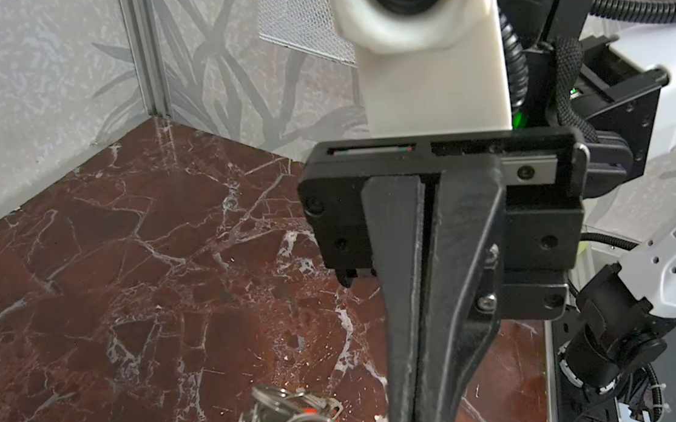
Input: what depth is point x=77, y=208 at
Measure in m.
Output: ~0.611 metres
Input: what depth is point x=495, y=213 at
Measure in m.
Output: ~0.118 metres
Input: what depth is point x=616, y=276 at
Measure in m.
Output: ~0.379 metres
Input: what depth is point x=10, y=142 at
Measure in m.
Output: ~0.634 metres
